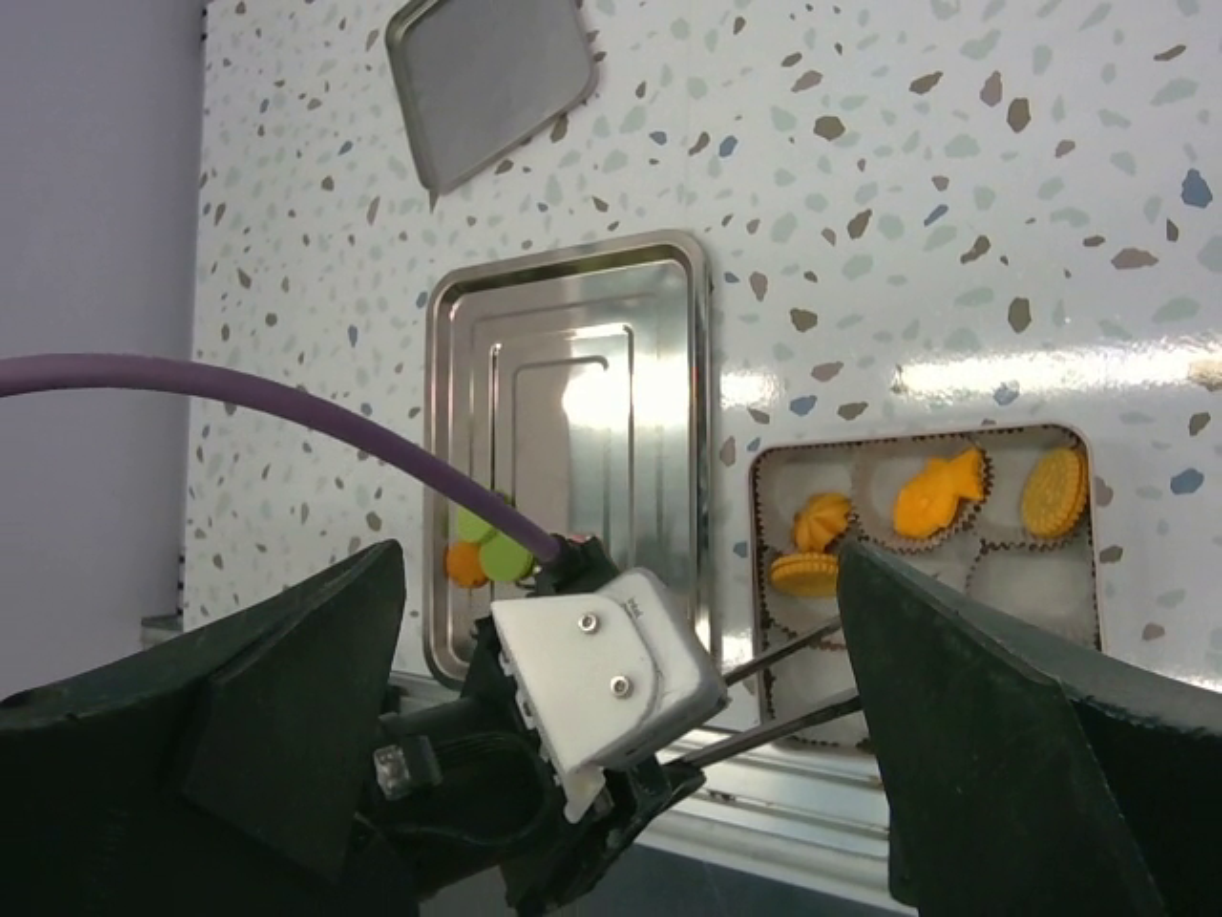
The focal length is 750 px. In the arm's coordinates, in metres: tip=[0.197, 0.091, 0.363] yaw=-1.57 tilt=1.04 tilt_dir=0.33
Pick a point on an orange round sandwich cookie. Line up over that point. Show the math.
Orange round sandwich cookie: pixel (1058, 486)
Spot straight below the gripper: (907, 539)
Offset right in the image: about 0.082 m
Offset up in the image: about 0.029 m
Image right, in the arm's axes = (cos(yaw), sin(yaw)) = (cos(-1.57), sin(-1.57)) = (0.001, -1.000)
Image up, in the arm's axes = (-sin(yaw), cos(yaw)) = (1.000, 0.001)
Move = offset right * image right + offset up * image up = 0.082 * (0.001, -1.000) + 0.029 * (1.000, 0.001) = (0.029, -0.082) m
New position = tip + move = (0.197, 0.091) + (0.029, -0.082) = (0.226, 0.009) m
Length of the move = sqrt(0.029^2 + (-0.082)^2) = 0.087 m
Lined up already (within 0.02 m)? 0.087 >= 0.02, so no
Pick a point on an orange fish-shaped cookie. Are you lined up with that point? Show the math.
Orange fish-shaped cookie: pixel (927, 505)
Spot straight below the gripper: (907, 539)
Offset right in the image: about 0.016 m
Offset up in the image: about 0.020 m
Image right, in the arm's axes = (cos(yaw), sin(yaw)) = (cos(-1.57), sin(-1.57)) = (0.001, -1.000)
Image up, in the arm's axes = (-sin(yaw), cos(yaw)) = (1.000, 0.001)
Move = offset right * image right + offset up * image up = 0.016 * (0.001, -1.000) + 0.020 * (1.000, 0.001) = (0.020, -0.016) m
New position = tip + move = (0.197, 0.091) + (0.020, -0.016) = (0.217, 0.075) m
Length of the move = sqrt(0.020^2 + (-0.016)^2) = 0.026 m
Lined up (within 0.02 m)? 0.026 >= 0.02, so no
